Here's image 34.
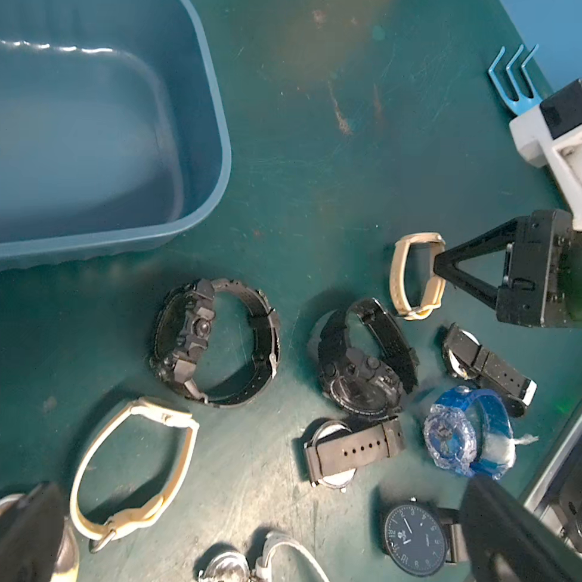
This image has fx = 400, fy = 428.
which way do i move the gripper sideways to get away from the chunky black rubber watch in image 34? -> Right
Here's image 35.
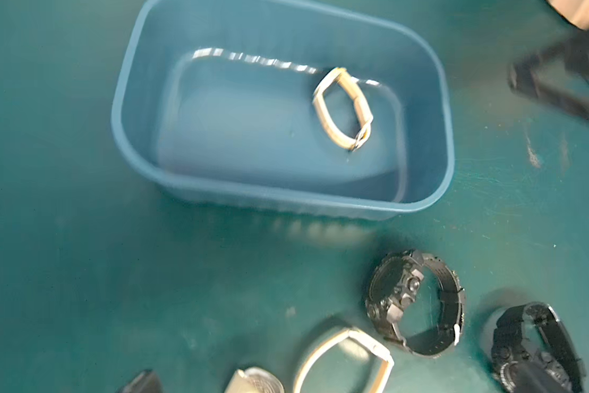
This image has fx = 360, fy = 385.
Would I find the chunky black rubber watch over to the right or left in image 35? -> Right
